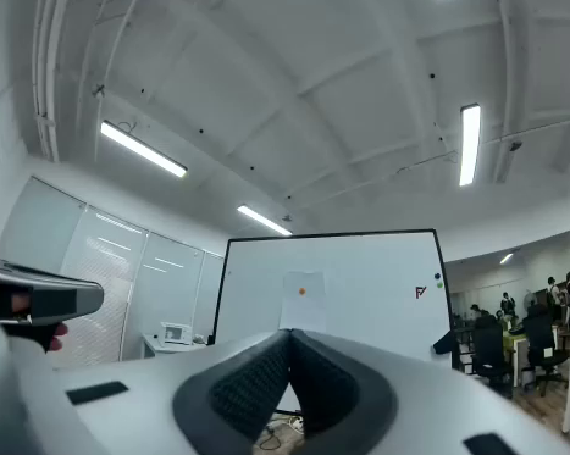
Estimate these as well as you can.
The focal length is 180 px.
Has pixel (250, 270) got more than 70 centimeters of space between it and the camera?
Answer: Yes
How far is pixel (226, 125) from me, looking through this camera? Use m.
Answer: Around 2.713 meters
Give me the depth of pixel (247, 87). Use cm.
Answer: Around 219.1 centimeters
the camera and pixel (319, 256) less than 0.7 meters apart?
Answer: No
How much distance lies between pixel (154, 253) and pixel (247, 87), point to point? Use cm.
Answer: Around 301.5 centimeters
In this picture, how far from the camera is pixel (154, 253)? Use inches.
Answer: Around 111.3 inches
